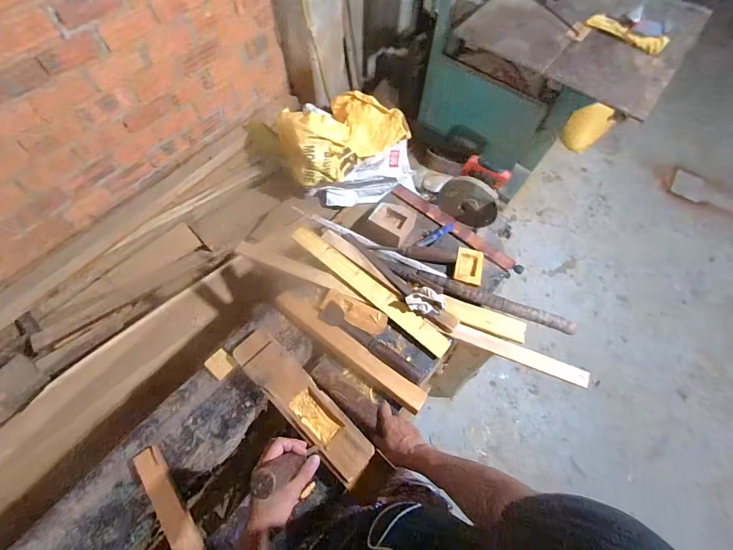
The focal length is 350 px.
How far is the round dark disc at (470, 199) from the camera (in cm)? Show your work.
Edge pixels: (443, 185), (495, 219)
Actual span across the view ≈ 25.1 cm
Span in the image = √((495 - 443)² + (219 - 185)²) = 62 px
Depth = focal length × actual span / span in the image = 350 × 25.1 / 62 = 141.7 cm
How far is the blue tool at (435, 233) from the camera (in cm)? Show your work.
Edge pixels: (418, 246), (453, 223)
Actual span across the view ≈ 11.0 cm
Span in the image = √((453 - 418)² + (246 - 223)²) = 42 px
Depth = focal length × actual span / span in the image = 350 × 11.0 / 42 = 91.7 cm
